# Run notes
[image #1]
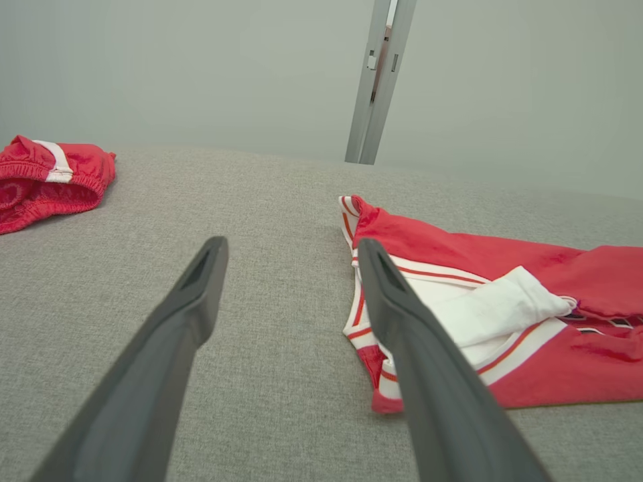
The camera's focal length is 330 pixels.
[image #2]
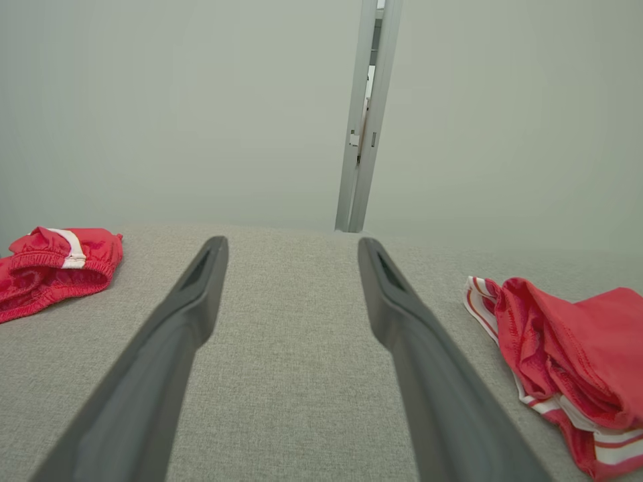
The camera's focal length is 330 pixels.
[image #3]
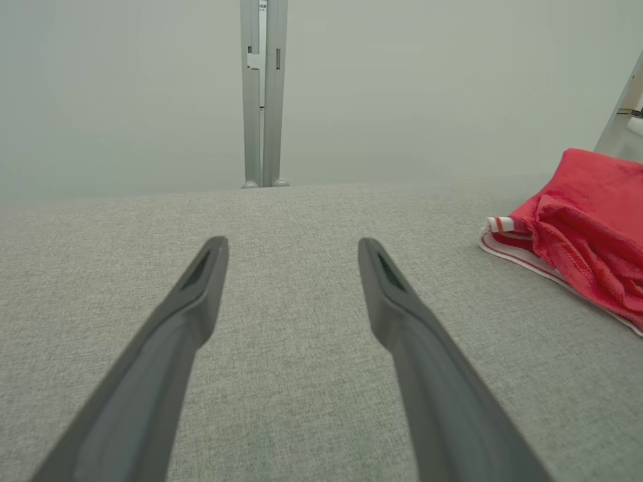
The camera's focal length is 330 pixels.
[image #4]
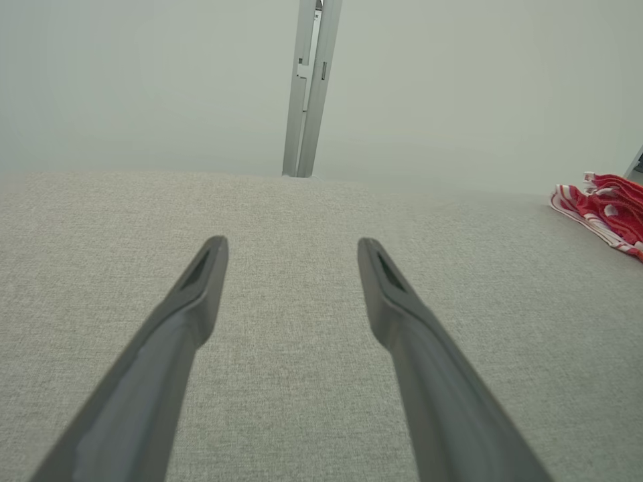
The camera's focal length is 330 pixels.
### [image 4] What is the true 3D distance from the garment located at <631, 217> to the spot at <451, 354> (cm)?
54.1 cm

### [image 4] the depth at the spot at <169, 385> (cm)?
6.2 cm

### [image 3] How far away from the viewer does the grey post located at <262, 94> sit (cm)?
61.7 cm

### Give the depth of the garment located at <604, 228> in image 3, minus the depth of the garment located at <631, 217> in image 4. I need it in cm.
-19.4 cm

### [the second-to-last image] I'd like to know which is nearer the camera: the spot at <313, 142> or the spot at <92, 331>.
the spot at <92, 331>

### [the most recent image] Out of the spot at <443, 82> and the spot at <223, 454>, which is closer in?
the spot at <223, 454>

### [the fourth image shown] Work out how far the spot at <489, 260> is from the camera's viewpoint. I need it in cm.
36.2 cm

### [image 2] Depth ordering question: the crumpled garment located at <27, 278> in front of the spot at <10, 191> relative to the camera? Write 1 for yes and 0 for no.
1

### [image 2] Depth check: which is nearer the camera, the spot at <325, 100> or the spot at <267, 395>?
the spot at <267, 395>

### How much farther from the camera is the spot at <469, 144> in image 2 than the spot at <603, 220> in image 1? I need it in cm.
37.0 cm

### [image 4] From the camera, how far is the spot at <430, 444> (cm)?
6.4 cm

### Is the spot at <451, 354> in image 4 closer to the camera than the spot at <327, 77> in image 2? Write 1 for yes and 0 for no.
1

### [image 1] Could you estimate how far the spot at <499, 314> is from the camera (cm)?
23.6 cm

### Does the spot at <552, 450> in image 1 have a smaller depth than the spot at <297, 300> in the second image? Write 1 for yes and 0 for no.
1

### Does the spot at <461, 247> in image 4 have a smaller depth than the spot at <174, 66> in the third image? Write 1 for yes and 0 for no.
1

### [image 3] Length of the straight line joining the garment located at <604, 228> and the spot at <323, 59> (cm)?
53.4 cm

